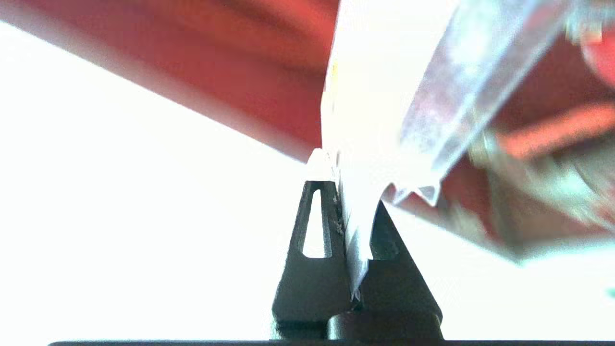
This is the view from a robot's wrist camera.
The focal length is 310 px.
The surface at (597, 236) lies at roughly 0.31 meters from the camera.
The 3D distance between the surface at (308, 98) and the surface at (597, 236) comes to 0.32 meters.
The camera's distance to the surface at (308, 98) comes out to 0.32 meters.
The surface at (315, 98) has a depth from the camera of 0.33 meters.
